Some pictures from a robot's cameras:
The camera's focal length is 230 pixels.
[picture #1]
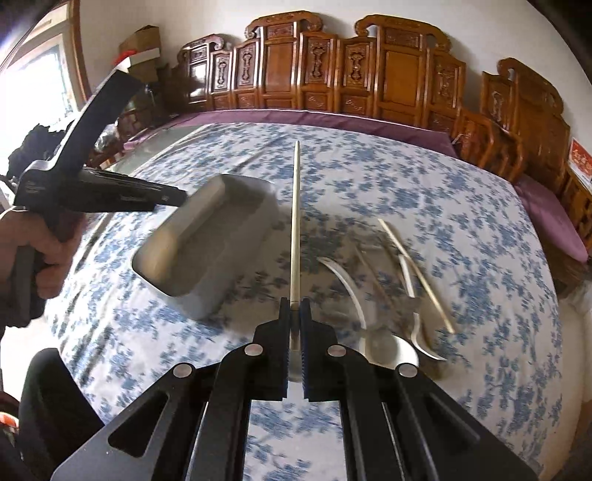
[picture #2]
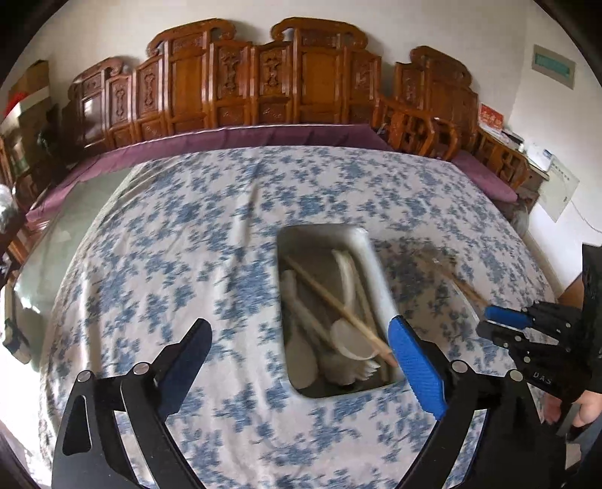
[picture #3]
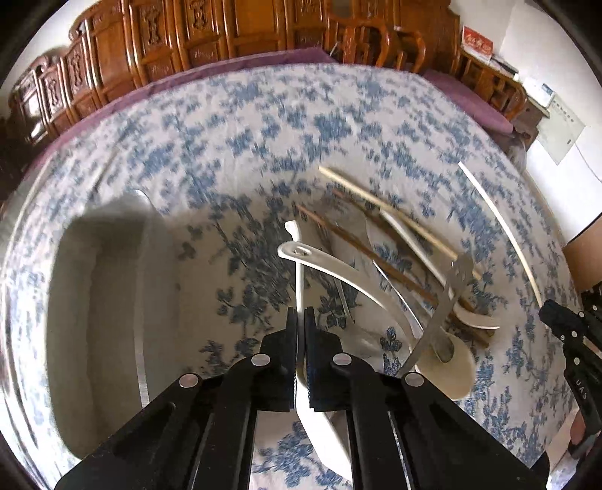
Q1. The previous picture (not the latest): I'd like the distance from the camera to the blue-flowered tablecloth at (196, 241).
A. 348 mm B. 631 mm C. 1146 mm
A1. A.

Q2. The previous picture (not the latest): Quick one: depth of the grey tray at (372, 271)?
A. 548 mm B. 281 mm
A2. B.

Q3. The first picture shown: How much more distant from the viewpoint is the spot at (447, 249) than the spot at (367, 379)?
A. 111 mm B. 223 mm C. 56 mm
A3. B.

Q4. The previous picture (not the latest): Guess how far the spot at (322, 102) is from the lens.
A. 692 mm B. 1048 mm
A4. B.

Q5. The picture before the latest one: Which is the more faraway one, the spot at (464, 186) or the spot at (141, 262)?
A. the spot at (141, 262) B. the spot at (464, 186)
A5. B.

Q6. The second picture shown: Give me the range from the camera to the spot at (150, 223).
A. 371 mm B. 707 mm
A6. A.

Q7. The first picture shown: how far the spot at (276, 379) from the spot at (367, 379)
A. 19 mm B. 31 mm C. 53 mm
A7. B.

